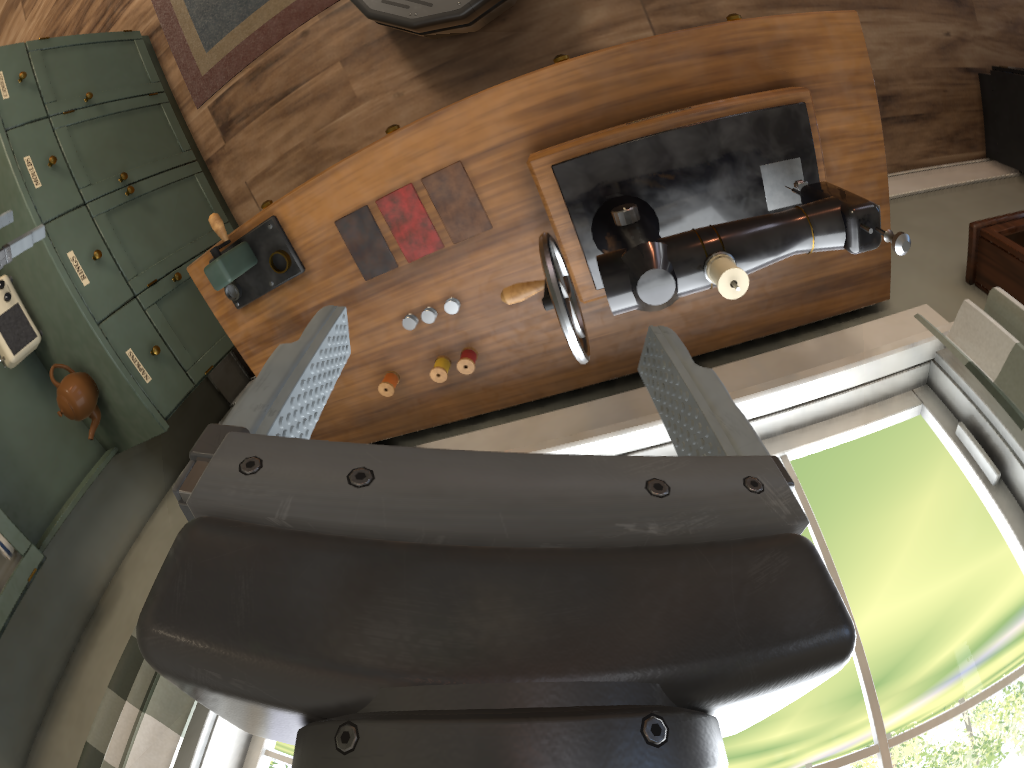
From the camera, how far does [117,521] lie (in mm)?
1094

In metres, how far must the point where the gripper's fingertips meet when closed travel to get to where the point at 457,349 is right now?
0.657

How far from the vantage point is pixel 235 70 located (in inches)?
43.56

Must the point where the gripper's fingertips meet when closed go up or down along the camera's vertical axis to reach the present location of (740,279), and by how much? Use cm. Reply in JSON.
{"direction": "up", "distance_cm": 7.9}

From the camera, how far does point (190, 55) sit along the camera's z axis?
104.7 centimetres

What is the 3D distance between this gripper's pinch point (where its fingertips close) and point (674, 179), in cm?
51.9

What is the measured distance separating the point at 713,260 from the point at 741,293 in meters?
0.044

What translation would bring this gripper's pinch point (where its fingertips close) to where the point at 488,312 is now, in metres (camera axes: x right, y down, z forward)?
(-0.035, -0.106, 0.600)

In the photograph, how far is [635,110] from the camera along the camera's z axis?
1.796 ft

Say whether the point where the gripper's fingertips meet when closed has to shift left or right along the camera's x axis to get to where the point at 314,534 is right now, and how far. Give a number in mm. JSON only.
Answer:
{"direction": "left", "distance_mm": 24}

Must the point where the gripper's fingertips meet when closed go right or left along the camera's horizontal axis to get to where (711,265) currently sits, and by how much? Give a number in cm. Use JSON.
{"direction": "right", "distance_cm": 20.0}

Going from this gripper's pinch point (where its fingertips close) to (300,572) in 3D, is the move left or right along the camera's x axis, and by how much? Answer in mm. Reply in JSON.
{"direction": "left", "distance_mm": 24}

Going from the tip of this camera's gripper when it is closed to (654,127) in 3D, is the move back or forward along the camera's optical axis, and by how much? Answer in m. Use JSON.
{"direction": "forward", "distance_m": 0.351}

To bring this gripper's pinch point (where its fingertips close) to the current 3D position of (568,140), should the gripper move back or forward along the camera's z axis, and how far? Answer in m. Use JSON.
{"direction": "forward", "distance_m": 0.422}

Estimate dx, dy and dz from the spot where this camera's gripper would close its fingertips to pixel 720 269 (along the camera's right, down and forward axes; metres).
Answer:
(0.200, -0.090, 0.217)

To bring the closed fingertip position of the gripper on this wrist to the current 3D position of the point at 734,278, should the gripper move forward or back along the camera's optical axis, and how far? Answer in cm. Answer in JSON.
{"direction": "forward", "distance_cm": 20.8}

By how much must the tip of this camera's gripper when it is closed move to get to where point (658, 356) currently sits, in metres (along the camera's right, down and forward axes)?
(0.056, 0.007, -0.011)

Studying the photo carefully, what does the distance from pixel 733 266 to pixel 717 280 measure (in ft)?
0.072

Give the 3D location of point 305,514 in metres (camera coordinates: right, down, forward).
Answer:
(-0.032, 0.020, 0.062)

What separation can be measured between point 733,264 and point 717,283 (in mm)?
28
